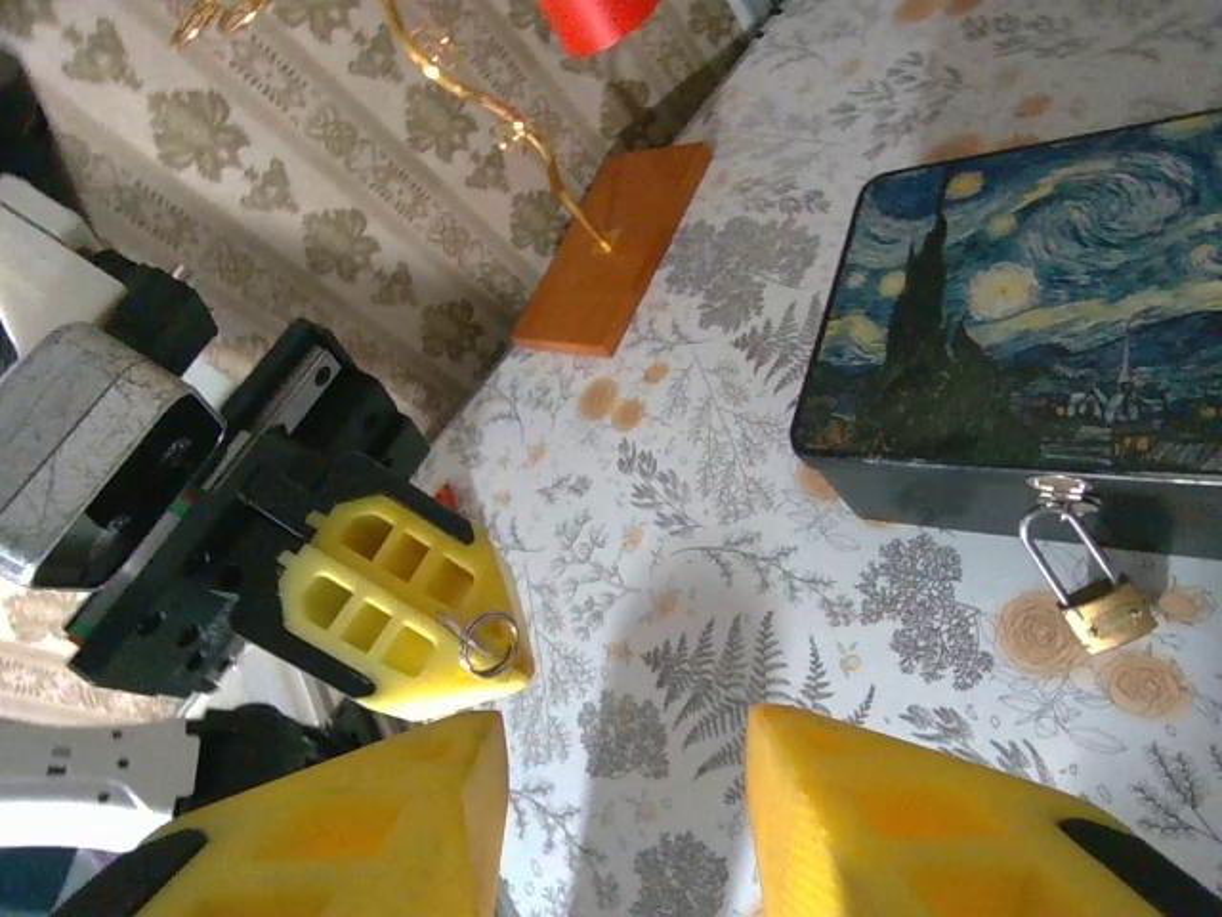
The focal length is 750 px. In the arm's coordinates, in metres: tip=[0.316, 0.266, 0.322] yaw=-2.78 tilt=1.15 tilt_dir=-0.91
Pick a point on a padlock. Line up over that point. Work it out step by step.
Padlock: at (1104, 608)
Spot straight below the gripper: (1043, 900)
Offset right in the picture: about 0.061 m
Offset up in the picture: about 0.102 m
Picture right, in the arm's axes = (cos(yaw), sin(yaw)) = (cos(-2.78), sin(-2.78)) = (-0.935, -0.354)
Picture up, in the arm's axes = (-sin(yaw), cos(yaw)) = (0.354, -0.935)
Move = offset right * picture right + offset up * picture up = 0.061 * (-0.935, -0.354) + 0.102 * (0.354, -0.935) = (-0.021, -0.117) m
New position = tip + move = (0.316, 0.266) + (-0.021, -0.117) = (0.295, 0.149) m
Length of the move = sqrt((-0.021)^2 + (-0.117)^2) = 0.119 m
Lined up already (within 0.02 m)? 0.119 >= 0.02, so no
